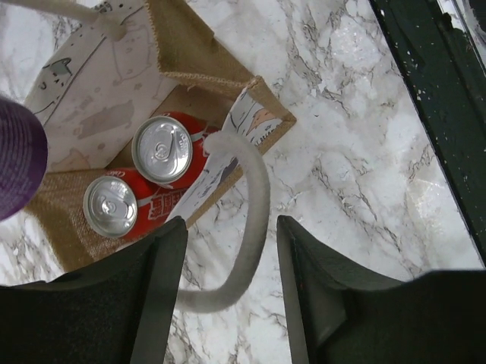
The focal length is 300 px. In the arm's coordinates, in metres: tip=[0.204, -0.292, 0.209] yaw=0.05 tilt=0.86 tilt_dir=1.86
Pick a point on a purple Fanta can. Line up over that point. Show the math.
Purple Fanta can: at (23, 134)
Spot straight below the gripper: (284, 194)
Error right in the picture: about -0.084 m
Error up in the picture: about 0.042 m
Picture right, in the arm's axes = (cos(yaw), sin(yaw)) = (cos(0.05), sin(0.05)) = (0.999, 0.050)
Picture up, in the arm's axes = (-sin(yaw), cos(yaw)) = (-0.050, 0.999)
Move = error right * picture right + error up * picture up = -0.084 * (0.999, 0.050) + 0.042 * (-0.050, 0.999) = (-0.086, 0.038) m
Target = tip + move = (0.204, -0.292) + (-0.086, 0.038) = (0.118, -0.254) m
Distance to move = sqrt((-0.086)^2 + 0.038^2) = 0.094 m
Lined up already (within 0.02 m)? 0.094 >= 0.02, so no
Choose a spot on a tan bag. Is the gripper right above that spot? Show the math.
Tan bag: at (193, 58)
Spot straight below the gripper: (284, 194)
Error right in the picture: about -0.056 m
Error up in the picture: about 0.115 m
Picture right, in the arm's axes = (cos(yaw), sin(yaw)) = (cos(0.05), sin(0.05)) = (0.999, 0.050)
Picture up, in the arm's axes = (-sin(yaw), cos(yaw)) = (-0.050, 0.999)
Move = error right * picture right + error up * picture up = -0.056 * (0.999, 0.050) + 0.115 * (-0.050, 0.999) = (-0.062, 0.112) m
Target = tip + move = (0.204, -0.292) + (-0.062, 0.112) = (0.142, -0.180) m
Distance to move = sqrt((-0.062)^2 + 0.112^2) = 0.128 m
Lined up (within 0.02 m)? 0.128 >= 0.02, so no
